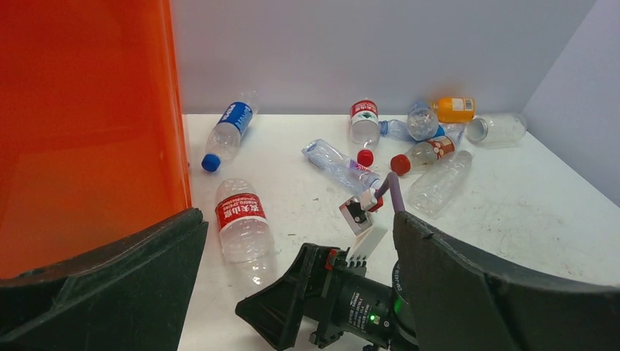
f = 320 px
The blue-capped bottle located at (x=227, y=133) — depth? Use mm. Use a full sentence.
From where the picture was taken, the blue-capped bottle located at (x=227, y=133) is about 608 mm away.
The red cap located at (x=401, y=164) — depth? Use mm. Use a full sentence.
From where the picture was taken, the red cap located at (x=401, y=164) is about 629 mm away.
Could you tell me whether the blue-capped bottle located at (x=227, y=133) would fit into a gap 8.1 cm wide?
Yes.
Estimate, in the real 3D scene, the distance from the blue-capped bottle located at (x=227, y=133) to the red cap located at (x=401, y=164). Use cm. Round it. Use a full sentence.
Measured in 3D, the distance from the blue-capped bottle located at (x=227, y=133) to the red cap located at (x=401, y=164) is 35 cm.
